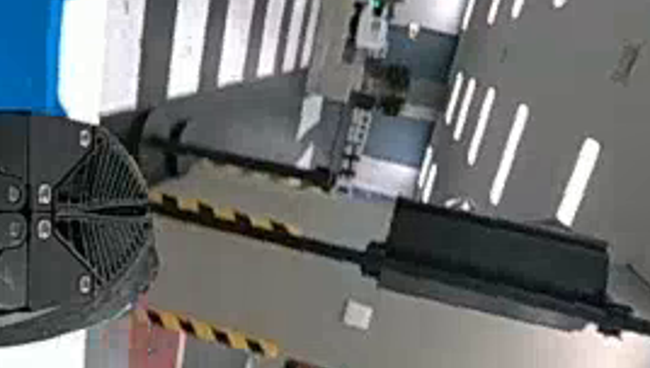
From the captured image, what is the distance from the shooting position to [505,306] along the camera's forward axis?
69.72 inches

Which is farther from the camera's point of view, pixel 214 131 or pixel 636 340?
pixel 214 131

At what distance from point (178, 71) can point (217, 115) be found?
0.789m

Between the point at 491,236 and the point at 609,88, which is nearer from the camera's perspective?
the point at 491,236

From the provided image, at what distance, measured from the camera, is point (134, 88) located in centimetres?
226.3

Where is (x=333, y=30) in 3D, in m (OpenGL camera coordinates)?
(0.111, 2.099, -7.286)

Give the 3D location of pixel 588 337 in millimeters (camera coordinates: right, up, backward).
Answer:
(1238, -728, -2451)

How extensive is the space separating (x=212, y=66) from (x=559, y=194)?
10.573ft

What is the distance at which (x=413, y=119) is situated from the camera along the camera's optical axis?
12.876 m

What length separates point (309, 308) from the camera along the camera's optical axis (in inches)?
102.86

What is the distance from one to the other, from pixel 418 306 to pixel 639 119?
224.3 cm

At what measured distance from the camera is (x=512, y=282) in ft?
5.539

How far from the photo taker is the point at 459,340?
2.549 meters

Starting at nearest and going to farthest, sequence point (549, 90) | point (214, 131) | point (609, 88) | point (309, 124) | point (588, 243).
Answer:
point (588, 243)
point (214, 131)
point (609, 88)
point (549, 90)
point (309, 124)

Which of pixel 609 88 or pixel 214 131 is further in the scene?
pixel 609 88

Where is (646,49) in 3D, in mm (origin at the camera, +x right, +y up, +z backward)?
(2282, 955, -3806)

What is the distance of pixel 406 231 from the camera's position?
1737 mm

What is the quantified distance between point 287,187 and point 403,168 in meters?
9.895

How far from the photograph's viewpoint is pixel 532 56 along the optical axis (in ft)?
23.293

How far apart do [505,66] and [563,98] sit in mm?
3187

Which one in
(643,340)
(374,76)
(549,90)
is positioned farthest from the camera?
(374,76)

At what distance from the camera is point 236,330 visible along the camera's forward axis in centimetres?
269.4

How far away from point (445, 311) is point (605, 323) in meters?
0.958
